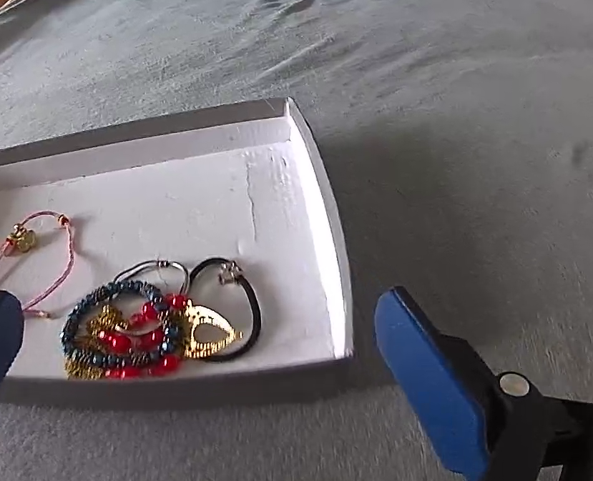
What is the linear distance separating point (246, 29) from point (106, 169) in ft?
0.919

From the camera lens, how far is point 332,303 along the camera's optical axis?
20.2 centimetres

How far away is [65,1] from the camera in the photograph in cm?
72.8

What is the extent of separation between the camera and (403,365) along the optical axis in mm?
107

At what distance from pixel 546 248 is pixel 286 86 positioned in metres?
0.260

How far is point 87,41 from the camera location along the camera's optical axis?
524 millimetres

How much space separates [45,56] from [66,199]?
0.376 m

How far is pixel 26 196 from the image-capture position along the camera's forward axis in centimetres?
28.5

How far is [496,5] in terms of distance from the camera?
49.8 cm

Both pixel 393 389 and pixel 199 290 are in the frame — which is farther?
pixel 199 290

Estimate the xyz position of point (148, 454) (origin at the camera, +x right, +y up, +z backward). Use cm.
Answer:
(-5.7, -9.3, -16.4)

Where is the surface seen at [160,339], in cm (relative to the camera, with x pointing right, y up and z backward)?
(-6.2, -4.8, -19.8)

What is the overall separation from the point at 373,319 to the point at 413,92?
0.224 meters

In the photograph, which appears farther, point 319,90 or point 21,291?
point 319,90

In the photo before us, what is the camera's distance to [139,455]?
0.163 m

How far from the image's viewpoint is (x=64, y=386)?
0.500ft

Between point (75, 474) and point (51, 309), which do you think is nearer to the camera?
point (75, 474)

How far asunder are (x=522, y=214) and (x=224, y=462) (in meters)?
0.208

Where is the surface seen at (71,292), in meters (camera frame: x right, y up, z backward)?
(-0.124, -0.033, -0.224)

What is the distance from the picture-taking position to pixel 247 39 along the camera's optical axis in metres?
0.454

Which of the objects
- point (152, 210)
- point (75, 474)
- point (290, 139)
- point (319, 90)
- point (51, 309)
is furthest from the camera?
point (319, 90)

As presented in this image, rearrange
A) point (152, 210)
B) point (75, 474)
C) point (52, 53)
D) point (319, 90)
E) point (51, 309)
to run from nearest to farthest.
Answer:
1. point (75, 474)
2. point (51, 309)
3. point (152, 210)
4. point (319, 90)
5. point (52, 53)

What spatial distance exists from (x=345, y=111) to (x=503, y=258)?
0.179 meters
